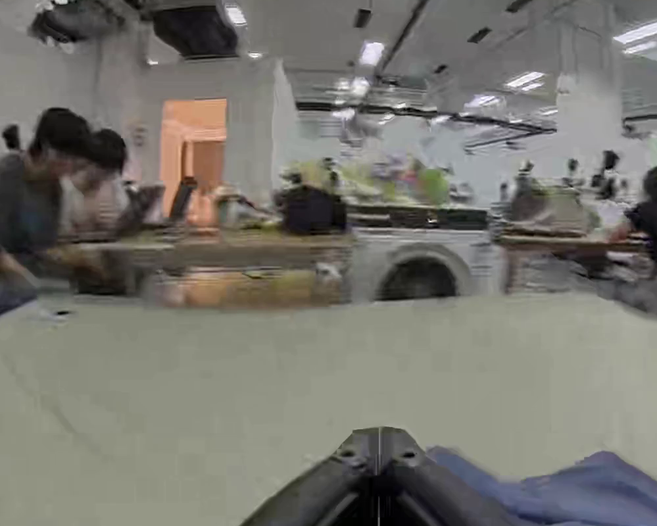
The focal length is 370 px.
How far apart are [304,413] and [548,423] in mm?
382

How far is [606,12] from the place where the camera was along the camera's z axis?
465.8cm

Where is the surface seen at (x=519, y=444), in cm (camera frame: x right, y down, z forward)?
(26.0, 25.7, 43.7)

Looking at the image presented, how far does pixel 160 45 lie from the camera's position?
534.4cm

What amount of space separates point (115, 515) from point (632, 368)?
36.52 inches

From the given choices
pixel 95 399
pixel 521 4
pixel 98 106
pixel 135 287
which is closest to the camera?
pixel 95 399

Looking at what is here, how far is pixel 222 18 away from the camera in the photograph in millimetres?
4572

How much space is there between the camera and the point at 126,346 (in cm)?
74.2

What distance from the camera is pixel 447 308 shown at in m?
1.064

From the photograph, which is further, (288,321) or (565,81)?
(565,81)

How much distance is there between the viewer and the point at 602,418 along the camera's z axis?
45.9cm

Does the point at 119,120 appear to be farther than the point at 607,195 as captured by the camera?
Yes

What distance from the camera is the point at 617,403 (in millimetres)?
491

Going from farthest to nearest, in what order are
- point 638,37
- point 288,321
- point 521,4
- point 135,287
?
point 521,4, point 638,37, point 135,287, point 288,321

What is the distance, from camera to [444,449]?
0.442 meters

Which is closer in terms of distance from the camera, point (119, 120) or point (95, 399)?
point (95, 399)

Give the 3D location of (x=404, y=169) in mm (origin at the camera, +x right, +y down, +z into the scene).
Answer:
(323, -408, 1572)

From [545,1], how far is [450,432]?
8597 millimetres

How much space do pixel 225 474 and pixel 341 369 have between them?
337mm

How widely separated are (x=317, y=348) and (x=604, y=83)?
24.141 ft

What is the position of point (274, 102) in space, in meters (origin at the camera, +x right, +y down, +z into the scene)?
(-0.955, -2.691, 5.938)

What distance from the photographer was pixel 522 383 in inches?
23.73

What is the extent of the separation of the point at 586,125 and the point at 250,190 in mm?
5966
